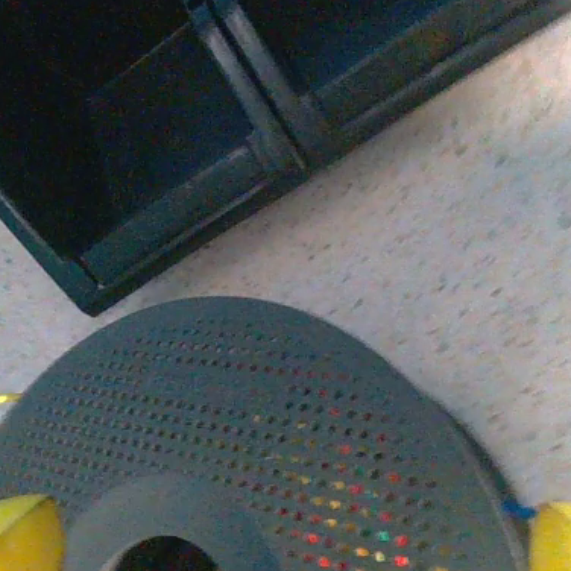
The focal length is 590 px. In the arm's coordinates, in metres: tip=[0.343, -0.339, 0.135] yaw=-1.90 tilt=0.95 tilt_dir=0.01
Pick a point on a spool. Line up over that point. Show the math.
Spool: pixel (316, 439)
Going straight down, the gripper lands at: (392, 545)
Error right in the image ≈ -0.019 m
Error up in the image ≈ 0.026 m
Image right, in the arm's axes = (cos(yaw), sin(yaw)) = (cos(-1.90), sin(-1.90)) = (-0.323, -0.946)
Image up, in the arm's axes = (-sin(yaw), cos(yaw)) = (0.946, -0.323)
Move = error right × image right + error up × image up = -0.019 × (-0.323, -0.946) + 0.026 × (0.946, -0.323) = (0.031, 0.010) m
Target = tip + move = (0.343, -0.339) + (0.031, 0.010) = (0.374, -0.329) m
Length of the move = √(0.031² + 0.010²) = 0.033 m
Lined up to begin with (within 0.02 m)? 0.033 ≥ 0.02, so no
